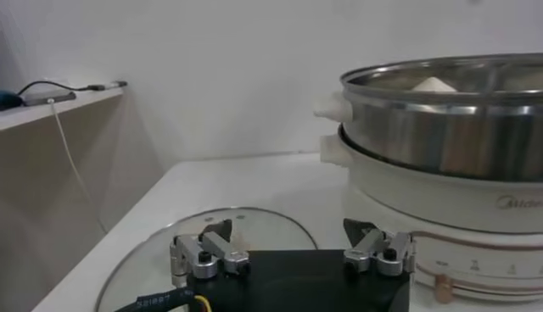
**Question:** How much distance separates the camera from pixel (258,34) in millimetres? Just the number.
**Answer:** 617

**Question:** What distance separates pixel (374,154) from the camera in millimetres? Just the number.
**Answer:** 294

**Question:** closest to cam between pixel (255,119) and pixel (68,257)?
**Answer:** pixel (255,119)

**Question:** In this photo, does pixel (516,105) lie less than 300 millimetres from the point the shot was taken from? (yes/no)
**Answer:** yes

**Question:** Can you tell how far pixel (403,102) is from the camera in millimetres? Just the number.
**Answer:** 245

